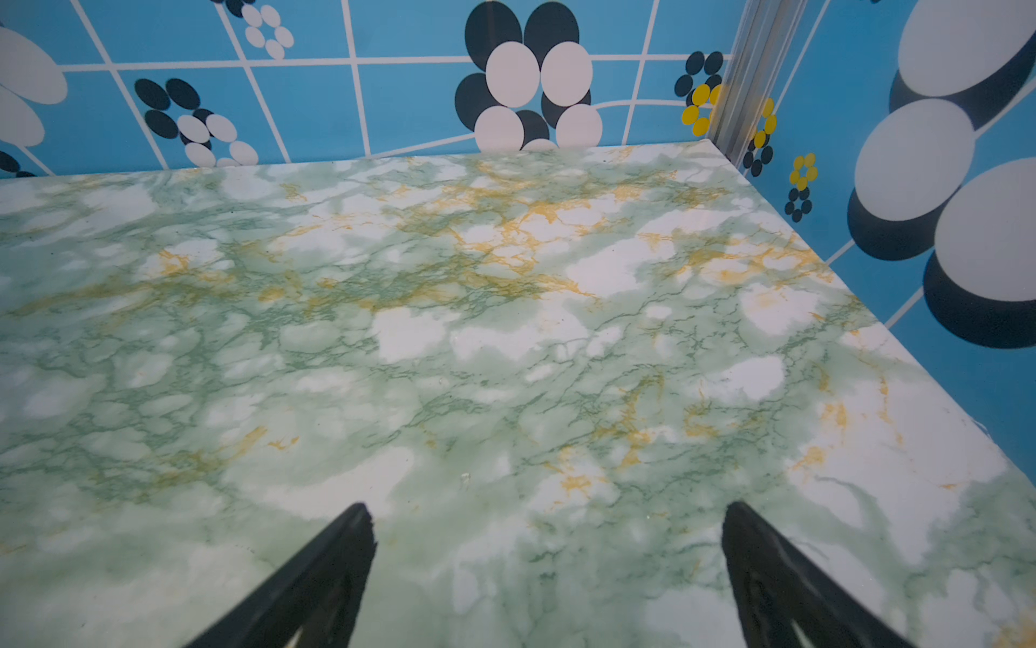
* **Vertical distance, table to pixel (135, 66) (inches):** 2.6
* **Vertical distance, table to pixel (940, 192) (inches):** 2.1
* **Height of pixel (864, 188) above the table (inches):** 1.1
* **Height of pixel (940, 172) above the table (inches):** 2.4
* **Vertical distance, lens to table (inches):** 7.0
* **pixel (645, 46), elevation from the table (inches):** 3.0
